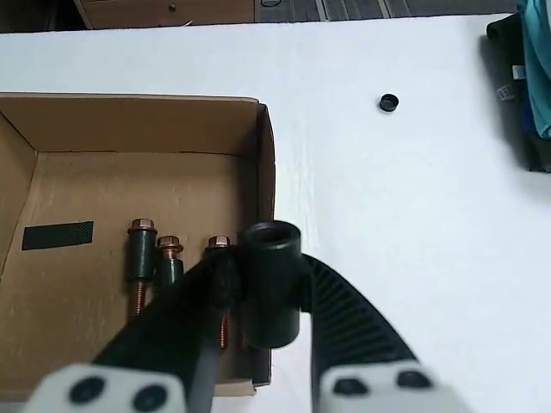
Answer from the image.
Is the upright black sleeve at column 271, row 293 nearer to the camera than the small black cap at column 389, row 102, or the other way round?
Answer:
the upright black sleeve
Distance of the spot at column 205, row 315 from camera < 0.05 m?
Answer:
no
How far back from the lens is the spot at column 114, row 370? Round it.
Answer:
8 cm
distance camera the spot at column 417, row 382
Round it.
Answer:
8 cm
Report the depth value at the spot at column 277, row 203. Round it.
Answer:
30 cm
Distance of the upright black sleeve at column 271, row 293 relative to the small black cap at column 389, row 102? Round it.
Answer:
26 cm
